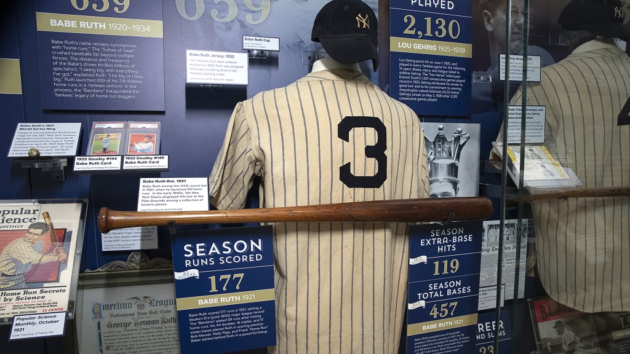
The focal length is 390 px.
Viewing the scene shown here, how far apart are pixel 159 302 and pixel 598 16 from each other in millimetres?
1549

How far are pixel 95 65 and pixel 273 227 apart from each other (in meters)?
0.79

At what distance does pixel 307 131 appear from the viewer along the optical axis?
1137 millimetres

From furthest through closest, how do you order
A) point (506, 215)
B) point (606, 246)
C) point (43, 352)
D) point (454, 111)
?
1. point (454, 111)
2. point (43, 352)
3. point (506, 215)
4. point (606, 246)

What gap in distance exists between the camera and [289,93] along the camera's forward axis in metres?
1.17

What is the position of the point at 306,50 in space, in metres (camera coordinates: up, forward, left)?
(0.47, 1.44, 0.03)

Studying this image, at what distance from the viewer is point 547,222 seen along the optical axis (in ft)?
3.29

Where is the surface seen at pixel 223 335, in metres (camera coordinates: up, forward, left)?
(-0.49, 1.19, 0.28)

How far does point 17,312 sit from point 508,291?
1360 mm

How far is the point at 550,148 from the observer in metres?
1.00

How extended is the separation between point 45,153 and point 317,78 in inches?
33.4

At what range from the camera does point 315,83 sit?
1188 mm

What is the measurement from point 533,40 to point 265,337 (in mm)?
1116

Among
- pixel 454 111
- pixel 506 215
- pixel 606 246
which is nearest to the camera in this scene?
pixel 606 246

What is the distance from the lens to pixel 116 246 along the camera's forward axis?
4.36ft

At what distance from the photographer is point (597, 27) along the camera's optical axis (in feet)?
3.02

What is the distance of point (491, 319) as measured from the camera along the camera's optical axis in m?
1.57

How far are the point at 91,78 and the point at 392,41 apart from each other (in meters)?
1.07

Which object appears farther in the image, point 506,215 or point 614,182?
point 506,215

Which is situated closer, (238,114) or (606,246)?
(606,246)

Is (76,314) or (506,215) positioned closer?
(506,215)

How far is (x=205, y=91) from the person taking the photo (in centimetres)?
137

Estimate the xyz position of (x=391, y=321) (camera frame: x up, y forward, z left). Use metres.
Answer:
(-0.48, 1.29, -0.26)
